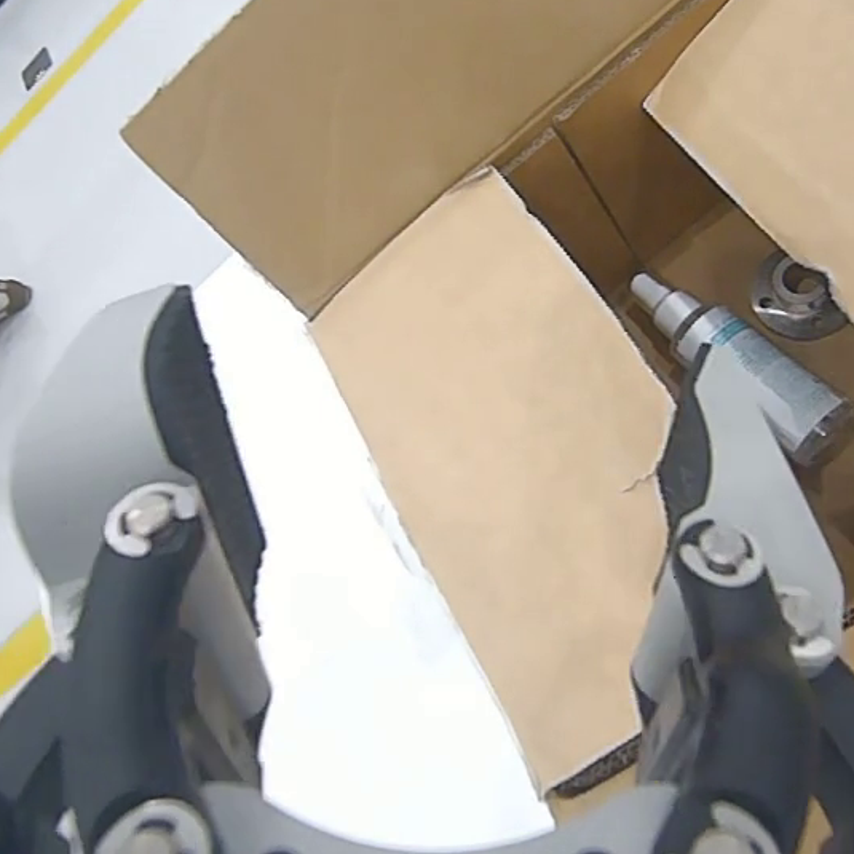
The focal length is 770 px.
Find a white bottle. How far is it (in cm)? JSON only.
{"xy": [813, 419], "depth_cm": 37.0}
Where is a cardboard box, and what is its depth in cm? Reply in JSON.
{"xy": [599, 39], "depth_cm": 33.9}
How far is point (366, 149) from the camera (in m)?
0.347
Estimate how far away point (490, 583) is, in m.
0.294
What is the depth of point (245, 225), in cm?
35.7
